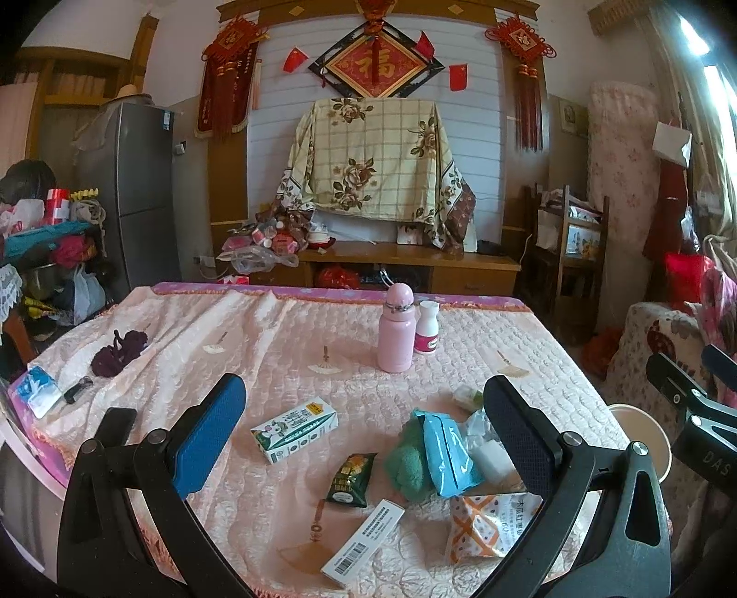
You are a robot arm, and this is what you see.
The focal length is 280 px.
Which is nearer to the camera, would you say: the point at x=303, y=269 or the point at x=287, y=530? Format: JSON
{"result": "point at x=287, y=530"}

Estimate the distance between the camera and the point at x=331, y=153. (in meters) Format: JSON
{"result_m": 1.54}

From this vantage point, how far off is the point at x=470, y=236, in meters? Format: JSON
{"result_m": 1.68}

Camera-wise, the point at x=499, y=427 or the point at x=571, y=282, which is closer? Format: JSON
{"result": "point at x=499, y=427"}

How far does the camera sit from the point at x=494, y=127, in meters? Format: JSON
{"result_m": 1.48}

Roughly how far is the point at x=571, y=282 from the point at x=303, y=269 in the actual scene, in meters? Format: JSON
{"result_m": 1.59}

